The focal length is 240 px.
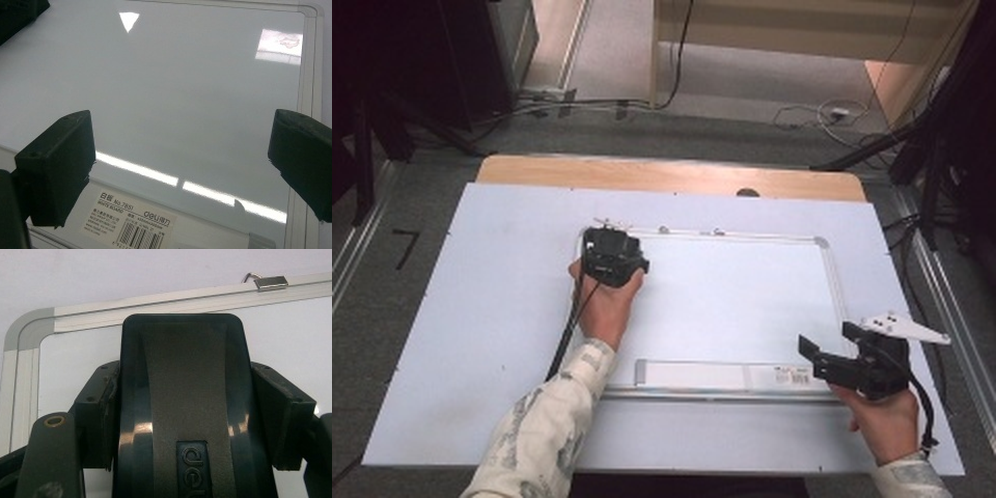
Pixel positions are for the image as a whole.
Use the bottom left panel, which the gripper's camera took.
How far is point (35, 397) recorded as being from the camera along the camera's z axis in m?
0.111

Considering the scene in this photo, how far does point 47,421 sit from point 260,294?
5.18 inches

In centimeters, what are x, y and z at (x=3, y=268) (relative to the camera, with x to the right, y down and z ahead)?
(-11.3, -7.3, 16.0)

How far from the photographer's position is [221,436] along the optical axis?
0.073m

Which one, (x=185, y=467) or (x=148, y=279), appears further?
(x=148, y=279)

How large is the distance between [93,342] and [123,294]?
0.046 meters

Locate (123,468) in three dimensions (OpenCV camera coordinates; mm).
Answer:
(-13, 28, 68)

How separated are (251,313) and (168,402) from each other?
9.0 centimetres

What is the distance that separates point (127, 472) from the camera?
0.068 metres

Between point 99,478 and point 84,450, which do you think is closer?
point 84,450

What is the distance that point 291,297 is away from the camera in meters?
0.143

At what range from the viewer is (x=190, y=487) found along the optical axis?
0.066 meters

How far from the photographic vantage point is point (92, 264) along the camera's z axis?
16.5 cm

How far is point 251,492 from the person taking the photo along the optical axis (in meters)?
0.066

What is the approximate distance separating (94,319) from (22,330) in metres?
0.039

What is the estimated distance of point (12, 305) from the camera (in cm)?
14.6

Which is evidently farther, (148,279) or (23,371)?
(148,279)

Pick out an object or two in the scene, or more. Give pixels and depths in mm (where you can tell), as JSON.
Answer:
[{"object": "small metal hanger clip", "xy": [270, 281]}, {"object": "black whiteboard eraser", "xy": [183, 408], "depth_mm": 77}]
